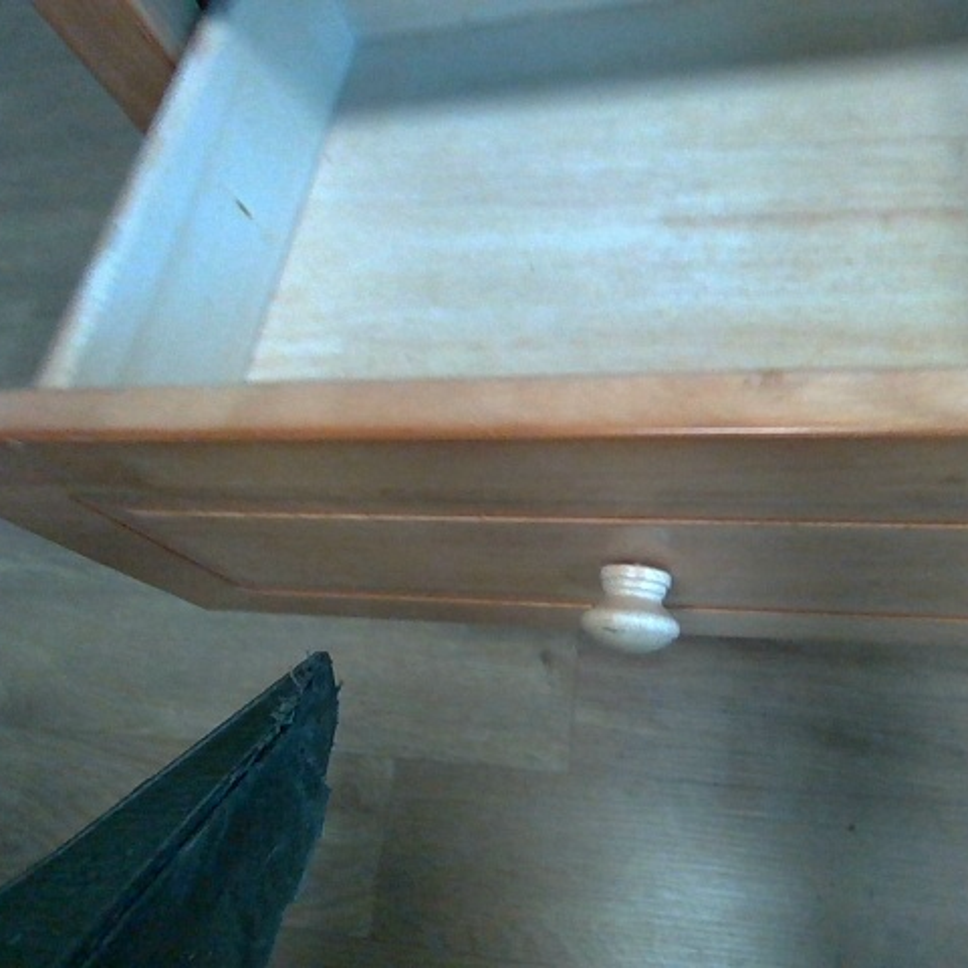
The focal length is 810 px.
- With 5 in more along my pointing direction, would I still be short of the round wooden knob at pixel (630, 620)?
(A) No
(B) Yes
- A
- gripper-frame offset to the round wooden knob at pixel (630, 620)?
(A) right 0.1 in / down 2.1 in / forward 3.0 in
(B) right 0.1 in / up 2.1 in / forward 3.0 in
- A
